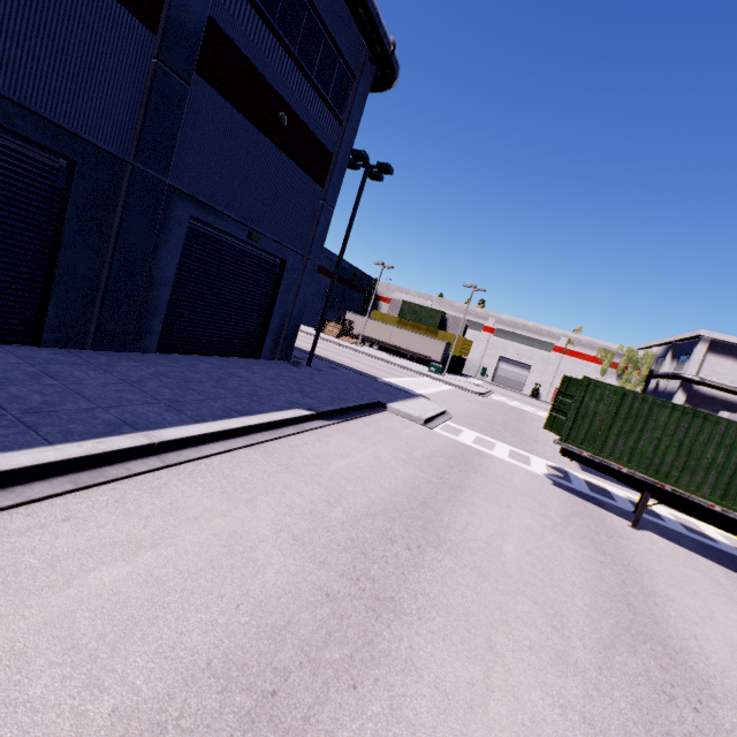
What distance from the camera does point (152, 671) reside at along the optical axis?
2.95 metres

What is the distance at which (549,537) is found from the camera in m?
7.92

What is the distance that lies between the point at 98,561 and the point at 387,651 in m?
3.13

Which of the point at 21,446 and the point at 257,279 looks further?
the point at 257,279

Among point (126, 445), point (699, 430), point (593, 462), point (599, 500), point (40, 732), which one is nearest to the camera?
point (40, 732)

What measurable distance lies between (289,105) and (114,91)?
6.25 meters

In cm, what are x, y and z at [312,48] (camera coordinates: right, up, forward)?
(-202, 1159, 1336)

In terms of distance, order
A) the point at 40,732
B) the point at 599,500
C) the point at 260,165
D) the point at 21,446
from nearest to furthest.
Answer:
1. the point at 40,732
2. the point at 21,446
3. the point at 599,500
4. the point at 260,165

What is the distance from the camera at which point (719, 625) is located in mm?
6480

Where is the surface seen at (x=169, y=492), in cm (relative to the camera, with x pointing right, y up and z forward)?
(-286, -178, 530)

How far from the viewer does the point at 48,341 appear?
902 cm

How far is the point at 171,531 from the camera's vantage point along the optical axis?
454 centimetres

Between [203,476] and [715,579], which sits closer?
[203,476]

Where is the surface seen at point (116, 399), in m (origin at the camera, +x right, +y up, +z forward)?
(-4.94, -0.60, 7.23)

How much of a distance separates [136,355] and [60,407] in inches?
190

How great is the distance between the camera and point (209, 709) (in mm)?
2812

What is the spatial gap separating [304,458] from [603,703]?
579 centimetres

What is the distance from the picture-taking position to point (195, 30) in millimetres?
9430

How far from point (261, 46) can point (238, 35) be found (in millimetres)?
940

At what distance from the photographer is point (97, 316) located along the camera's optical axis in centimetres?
966

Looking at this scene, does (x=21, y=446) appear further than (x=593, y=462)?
No

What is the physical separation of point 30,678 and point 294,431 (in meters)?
6.57

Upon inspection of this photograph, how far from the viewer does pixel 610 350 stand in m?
53.7
